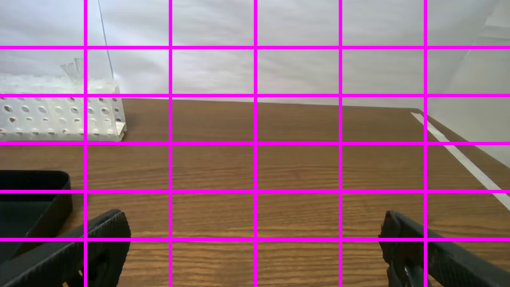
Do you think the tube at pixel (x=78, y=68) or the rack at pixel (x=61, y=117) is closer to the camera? The rack is nearer.
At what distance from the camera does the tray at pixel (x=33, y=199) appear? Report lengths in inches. Its depth is about 12.2 inches.
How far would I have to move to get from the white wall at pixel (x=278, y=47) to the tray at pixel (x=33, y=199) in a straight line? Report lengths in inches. Around 19.6 inches, point to point.
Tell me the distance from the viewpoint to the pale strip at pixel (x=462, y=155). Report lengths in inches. Its depth is about 20.1 inches.
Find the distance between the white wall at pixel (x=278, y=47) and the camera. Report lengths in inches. Roughly 22.6 inches from the viewpoint.
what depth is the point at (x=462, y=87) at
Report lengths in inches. About 25.0 inches.
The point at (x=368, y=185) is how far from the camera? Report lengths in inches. Its depth is about 15.9 inches.
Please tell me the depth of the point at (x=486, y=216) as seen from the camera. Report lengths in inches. The depth is 14.5 inches.
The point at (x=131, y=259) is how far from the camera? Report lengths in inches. It's about 10.4 inches away.
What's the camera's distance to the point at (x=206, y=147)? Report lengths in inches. Around 17.8 inches.
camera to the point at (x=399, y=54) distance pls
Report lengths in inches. I'd estimate 24.1 inches.
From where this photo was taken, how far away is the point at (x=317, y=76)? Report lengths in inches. It's roughly 24.5 inches from the lens.
